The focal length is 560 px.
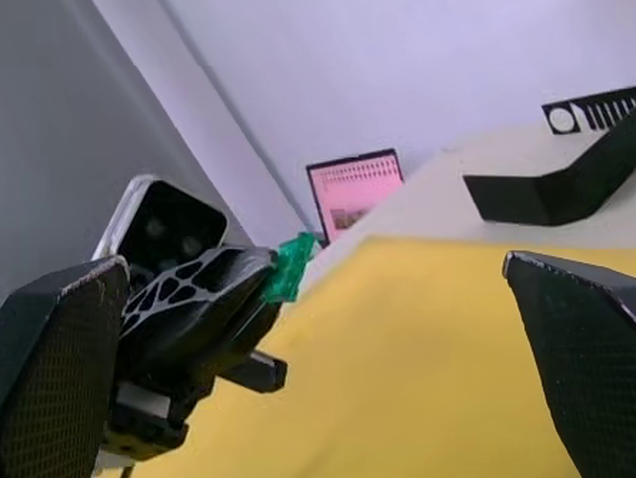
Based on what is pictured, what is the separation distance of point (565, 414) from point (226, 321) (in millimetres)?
87

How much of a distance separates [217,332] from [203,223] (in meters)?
0.088

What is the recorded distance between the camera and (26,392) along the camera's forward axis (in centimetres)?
6.0

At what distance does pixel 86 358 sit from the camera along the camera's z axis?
3.10 inches

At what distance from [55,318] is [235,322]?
8.3 cm

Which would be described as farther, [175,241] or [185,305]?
[175,241]

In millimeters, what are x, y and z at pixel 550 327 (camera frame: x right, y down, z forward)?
(37, 14, 94)

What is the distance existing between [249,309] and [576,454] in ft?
0.268

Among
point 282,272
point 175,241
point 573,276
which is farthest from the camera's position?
point 175,241

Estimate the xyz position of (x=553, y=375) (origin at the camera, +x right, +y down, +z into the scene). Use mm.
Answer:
(38, 22, 94)

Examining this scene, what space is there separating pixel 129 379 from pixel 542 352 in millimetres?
130

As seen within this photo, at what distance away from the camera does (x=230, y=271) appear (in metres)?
0.149

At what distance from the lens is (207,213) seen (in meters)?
0.235

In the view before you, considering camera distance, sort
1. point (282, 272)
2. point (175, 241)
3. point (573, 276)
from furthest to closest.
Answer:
point (175, 241) > point (282, 272) > point (573, 276)

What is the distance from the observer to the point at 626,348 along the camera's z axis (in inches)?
2.91

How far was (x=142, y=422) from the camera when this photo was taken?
17.6cm

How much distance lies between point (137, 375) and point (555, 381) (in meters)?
0.128

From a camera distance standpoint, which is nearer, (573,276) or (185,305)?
(573,276)

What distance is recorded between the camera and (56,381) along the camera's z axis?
6.8cm

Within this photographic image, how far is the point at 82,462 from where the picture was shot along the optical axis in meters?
0.077

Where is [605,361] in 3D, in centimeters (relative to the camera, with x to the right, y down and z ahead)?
(3.8, 1.6, 7.8)

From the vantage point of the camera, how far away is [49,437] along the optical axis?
66 millimetres

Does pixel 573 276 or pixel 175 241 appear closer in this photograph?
pixel 573 276
